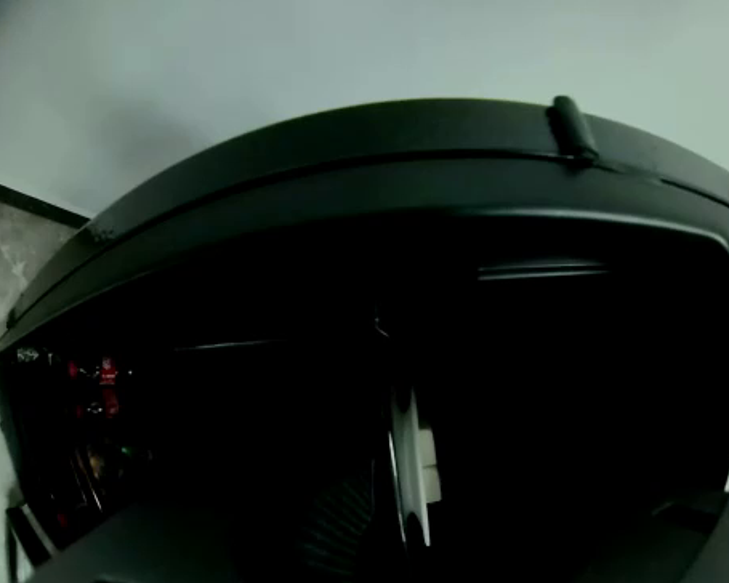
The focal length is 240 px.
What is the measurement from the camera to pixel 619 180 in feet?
0.128

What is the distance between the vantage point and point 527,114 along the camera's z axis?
45 millimetres

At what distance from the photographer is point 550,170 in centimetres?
4.9

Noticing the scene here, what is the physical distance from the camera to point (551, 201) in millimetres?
40

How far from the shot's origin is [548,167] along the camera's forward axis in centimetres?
4.8

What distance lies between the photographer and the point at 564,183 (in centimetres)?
4.4
